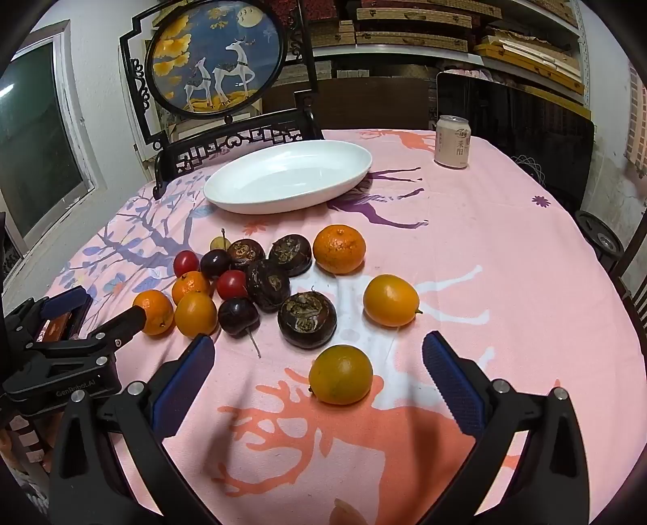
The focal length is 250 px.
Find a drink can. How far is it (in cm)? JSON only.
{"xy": [452, 132], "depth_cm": 32.8}
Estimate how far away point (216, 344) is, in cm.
17.8
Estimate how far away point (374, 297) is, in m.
0.17
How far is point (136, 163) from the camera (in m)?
1.06
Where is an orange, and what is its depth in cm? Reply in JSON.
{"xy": [340, 246], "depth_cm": 20.2}
